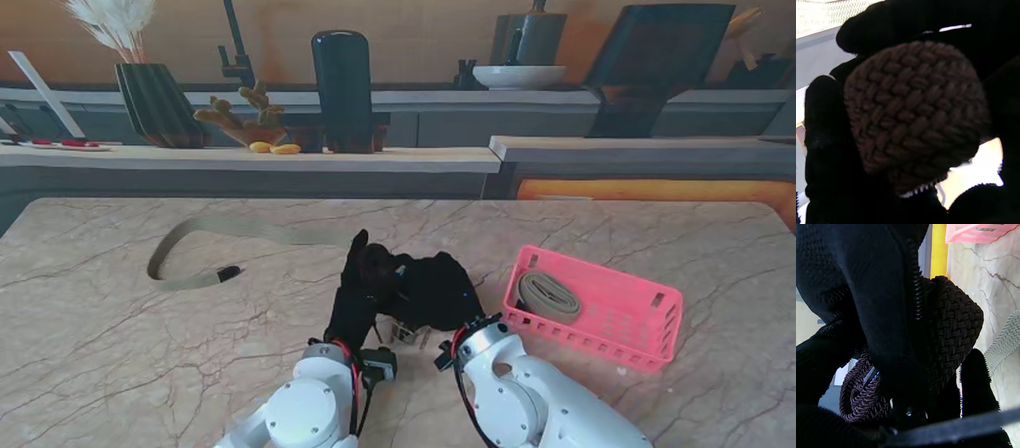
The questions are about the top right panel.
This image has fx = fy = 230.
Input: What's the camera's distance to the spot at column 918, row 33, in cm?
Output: About 10.7 cm from the camera.
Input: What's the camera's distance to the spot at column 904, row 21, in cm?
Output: About 10.2 cm from the camera.
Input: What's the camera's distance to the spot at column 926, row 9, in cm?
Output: About 10.3 cm from the camera.
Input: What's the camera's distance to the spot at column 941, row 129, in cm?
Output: About 7.4 cm from the camera.
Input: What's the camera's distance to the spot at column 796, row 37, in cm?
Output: About 39.6 cm from the camera.
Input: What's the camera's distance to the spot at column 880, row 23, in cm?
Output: About 9.8 cm from the camera.
